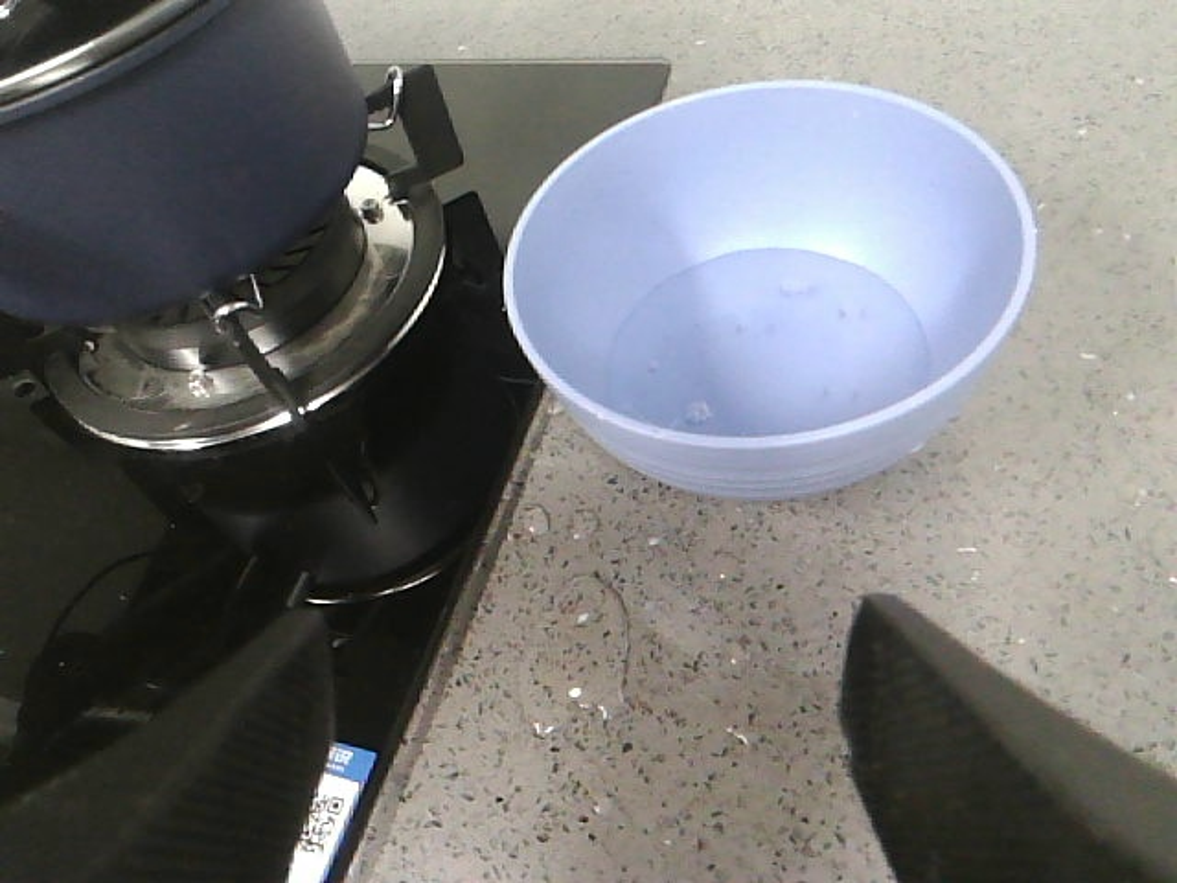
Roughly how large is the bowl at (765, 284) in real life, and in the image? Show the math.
True span ≈ 14.0 cm
Opposite edges: (504, 289), (1028, 289)
Apparent span = 1028 − 504 = 524 px
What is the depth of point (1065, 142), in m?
0.36
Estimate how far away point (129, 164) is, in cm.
25.7
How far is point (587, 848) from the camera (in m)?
0.24
